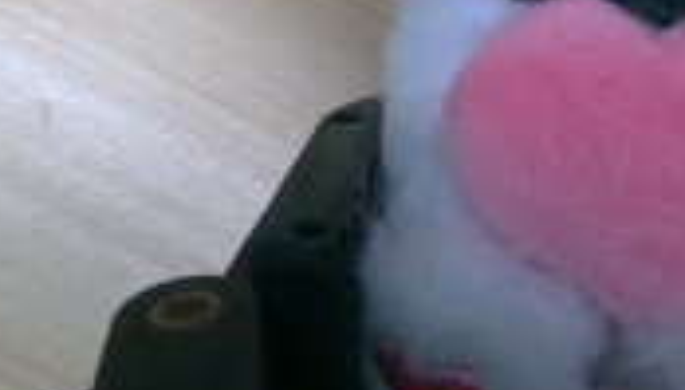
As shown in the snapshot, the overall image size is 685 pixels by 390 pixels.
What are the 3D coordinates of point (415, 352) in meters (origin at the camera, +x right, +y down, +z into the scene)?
(0.006, 0.013, 0.072)

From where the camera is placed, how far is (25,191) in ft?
0.496

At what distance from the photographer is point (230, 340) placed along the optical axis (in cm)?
7.1

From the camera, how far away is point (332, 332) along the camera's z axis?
76 mm

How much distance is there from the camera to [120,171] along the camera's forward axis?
14.8cm

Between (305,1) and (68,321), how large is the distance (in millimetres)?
65

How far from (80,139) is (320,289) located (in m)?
0.085

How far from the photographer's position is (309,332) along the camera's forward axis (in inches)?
3.04

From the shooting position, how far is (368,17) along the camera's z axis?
0.453 ft

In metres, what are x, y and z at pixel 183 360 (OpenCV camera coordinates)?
(-0.011, 0.012, 0.069)

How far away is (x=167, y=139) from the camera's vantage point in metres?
0.146

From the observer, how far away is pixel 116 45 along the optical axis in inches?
5.73

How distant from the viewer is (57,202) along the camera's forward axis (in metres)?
0.151

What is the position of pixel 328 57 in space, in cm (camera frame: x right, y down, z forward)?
(-0.2, -2.2, 14.0)
